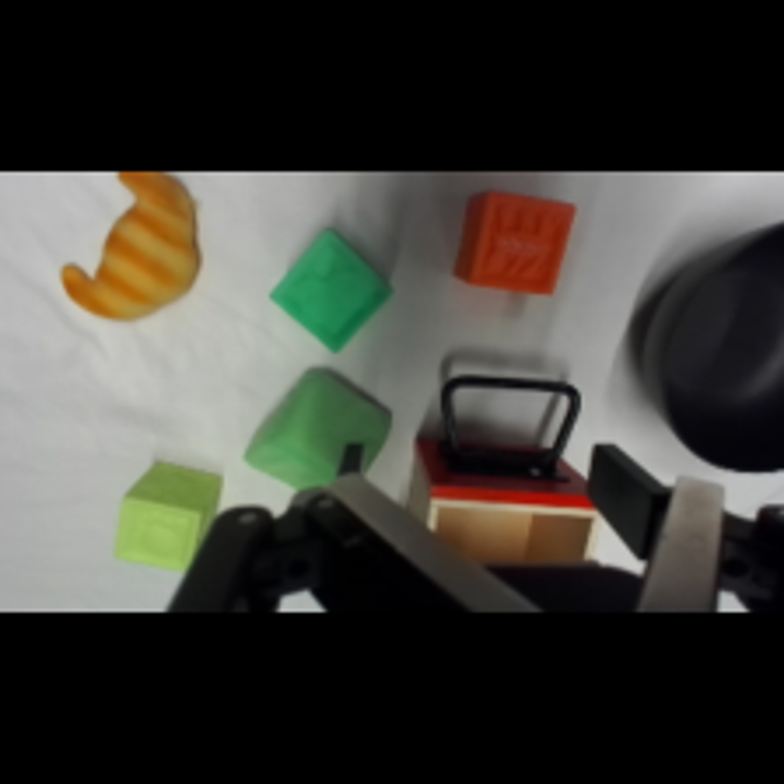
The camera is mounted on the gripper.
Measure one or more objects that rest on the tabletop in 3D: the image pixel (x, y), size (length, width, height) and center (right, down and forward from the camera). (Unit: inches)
- orange block: [512, 243], [2.4, 2.2, 2.1], [3.0, -3.9, 11.3] in
- toy croissant: [152, 257], [4.3, 2.7, 1.0], [-6.8, -3.6, 11.4] in
- lime green block: [306, 439], [3.6, 3.3, 1.8], [-2.2, 1.5, 13.0] in

